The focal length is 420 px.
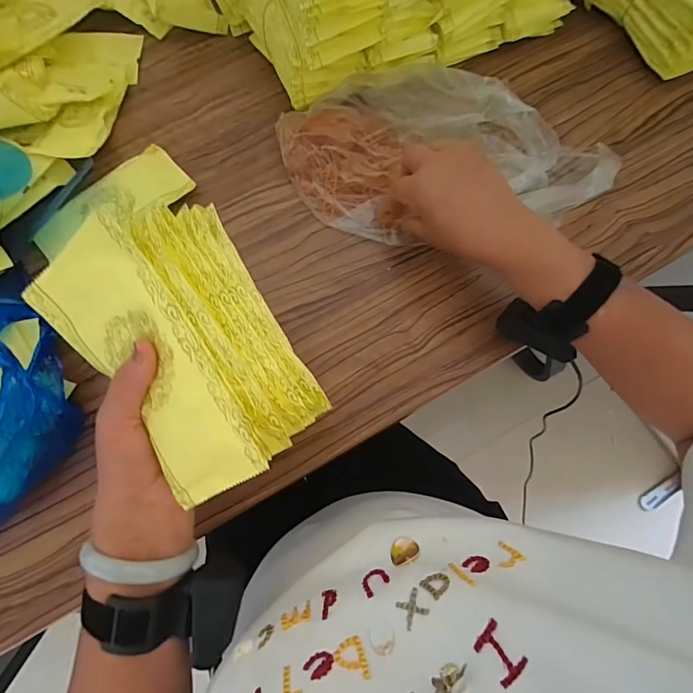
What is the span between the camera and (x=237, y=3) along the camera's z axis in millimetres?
515

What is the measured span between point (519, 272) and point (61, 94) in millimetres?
560

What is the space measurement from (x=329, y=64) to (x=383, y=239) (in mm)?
194

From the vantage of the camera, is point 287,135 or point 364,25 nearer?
point 364,25

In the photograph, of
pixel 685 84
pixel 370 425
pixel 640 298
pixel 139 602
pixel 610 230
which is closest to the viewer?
pixel 139 602

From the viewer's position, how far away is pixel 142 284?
238mm

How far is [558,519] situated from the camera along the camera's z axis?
632 millimetres

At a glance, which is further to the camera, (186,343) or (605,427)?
(605,427)

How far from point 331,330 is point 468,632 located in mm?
270

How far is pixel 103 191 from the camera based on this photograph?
1.553 feet

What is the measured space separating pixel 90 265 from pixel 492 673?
0.30 metres

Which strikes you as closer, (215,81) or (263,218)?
(263,218)

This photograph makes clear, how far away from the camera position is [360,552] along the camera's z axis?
294 mm

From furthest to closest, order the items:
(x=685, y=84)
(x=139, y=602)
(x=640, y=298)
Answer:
(x=685, y=84), (x=640, y=298), (x=139, y=602)

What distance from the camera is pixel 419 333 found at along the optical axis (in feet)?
1.35

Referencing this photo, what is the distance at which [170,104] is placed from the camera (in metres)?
0.53

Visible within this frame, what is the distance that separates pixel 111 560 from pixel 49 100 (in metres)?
0.52

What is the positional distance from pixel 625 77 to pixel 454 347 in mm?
404

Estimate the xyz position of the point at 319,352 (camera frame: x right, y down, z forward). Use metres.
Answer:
(-0.027, 0.006, 0.408)

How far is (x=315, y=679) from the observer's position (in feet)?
0.72

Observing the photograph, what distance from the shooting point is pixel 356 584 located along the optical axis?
26.6cm

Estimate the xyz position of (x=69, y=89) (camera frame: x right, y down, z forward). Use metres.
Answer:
(-0.332, -0.309, 0.505)

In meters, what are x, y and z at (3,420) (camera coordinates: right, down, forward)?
(-0.263, 0.057, 0.322)
